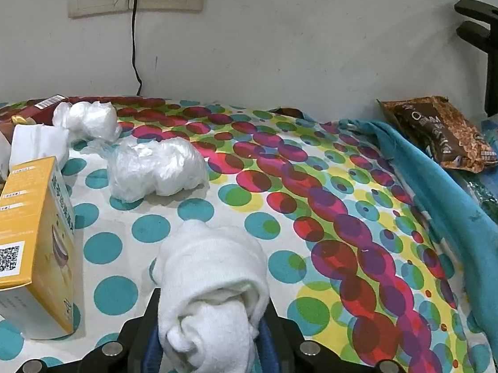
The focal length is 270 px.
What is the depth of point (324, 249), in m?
0.173
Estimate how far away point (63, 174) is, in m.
0.202
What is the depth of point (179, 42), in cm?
26.5
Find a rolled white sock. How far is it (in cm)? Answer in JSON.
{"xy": [211, 302], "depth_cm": 8.7}
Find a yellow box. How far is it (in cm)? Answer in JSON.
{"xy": [34, 246], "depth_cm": 9.4}
